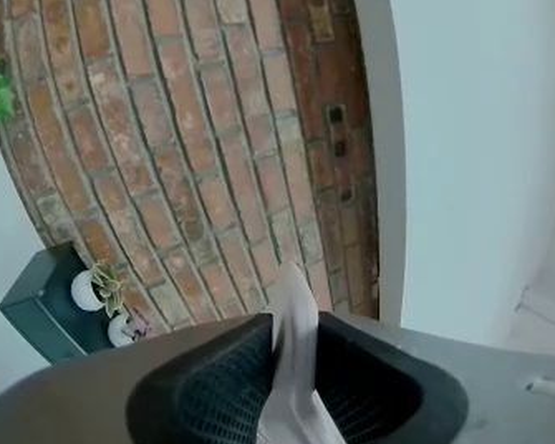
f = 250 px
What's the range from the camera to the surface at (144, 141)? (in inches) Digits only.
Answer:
15.4
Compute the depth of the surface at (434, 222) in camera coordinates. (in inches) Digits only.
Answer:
20.7
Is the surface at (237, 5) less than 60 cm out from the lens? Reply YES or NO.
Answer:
YES
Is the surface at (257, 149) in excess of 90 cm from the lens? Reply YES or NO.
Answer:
NO
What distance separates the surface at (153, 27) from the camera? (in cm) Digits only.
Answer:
31.9
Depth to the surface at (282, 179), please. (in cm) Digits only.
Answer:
51.1
